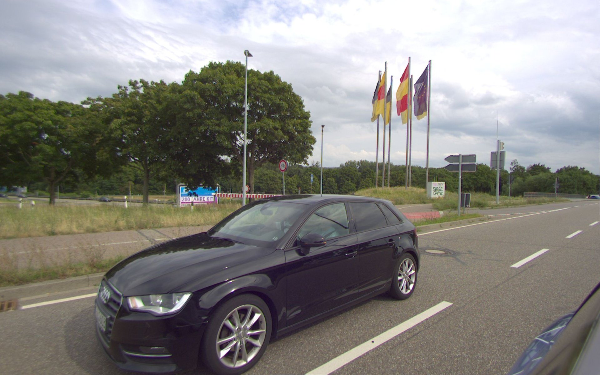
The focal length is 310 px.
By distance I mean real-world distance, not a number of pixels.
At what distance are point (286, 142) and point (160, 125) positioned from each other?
1451 cm

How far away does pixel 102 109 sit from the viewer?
28884 mm

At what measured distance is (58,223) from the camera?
808 centimetres

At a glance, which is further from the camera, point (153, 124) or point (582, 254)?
point (153, 124)

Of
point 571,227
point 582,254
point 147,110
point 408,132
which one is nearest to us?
point 582,254

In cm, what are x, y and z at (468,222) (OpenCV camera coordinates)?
(768, 162, 1378)

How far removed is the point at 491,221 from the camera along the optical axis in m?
14.3

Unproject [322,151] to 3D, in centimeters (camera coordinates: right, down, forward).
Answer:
(218, -253, 2518)

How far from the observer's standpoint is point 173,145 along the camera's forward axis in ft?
88.6

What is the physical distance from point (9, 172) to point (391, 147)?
170ft

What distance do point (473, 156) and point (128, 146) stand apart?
26796mm

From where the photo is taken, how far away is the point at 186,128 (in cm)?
2789

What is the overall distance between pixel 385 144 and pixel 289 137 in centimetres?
2143

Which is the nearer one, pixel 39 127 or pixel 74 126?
pixel 74 126

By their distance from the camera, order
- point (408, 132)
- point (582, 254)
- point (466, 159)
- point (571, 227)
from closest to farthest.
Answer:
point (582, 254) < point (571, 227) < point (466, 159) < point (408, 132)

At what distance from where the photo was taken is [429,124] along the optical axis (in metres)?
45.8

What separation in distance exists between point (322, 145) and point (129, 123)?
1723 cm

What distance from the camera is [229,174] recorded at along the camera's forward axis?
105ft

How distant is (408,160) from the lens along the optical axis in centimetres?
4496

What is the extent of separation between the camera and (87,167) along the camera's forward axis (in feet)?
128

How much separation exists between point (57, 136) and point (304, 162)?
2618 centimetres

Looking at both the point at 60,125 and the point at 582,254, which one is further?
the point at 60,125

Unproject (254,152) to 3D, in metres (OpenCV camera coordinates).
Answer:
(-4.65, -3.43, 34.57)
